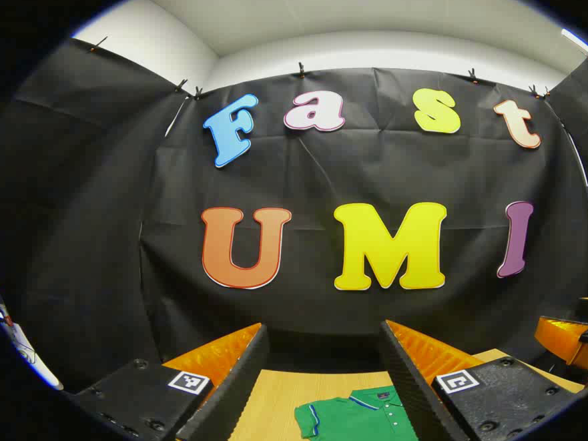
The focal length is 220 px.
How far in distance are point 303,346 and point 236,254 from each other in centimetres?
35.3

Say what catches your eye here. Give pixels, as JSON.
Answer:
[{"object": "tabletop", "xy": [272, 411]}]

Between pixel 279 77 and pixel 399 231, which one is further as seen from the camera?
pixel 279 77

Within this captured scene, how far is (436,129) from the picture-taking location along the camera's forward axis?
20.06 inches

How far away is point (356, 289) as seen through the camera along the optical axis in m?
0.502

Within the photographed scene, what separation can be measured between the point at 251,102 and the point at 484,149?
0.852 meters

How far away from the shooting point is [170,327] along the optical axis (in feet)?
1.852

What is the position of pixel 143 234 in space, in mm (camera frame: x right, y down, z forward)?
(-528, 48, 609)

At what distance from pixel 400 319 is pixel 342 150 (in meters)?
0.563

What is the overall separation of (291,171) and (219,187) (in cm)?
23.5

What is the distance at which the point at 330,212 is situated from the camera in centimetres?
55.1

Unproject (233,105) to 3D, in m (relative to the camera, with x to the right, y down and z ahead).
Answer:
(-0.246, -0.496, 0.690)

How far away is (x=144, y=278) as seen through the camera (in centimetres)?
56.5

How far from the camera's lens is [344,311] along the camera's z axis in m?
0.502

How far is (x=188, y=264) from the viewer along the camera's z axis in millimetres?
594

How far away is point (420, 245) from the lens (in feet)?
1.562
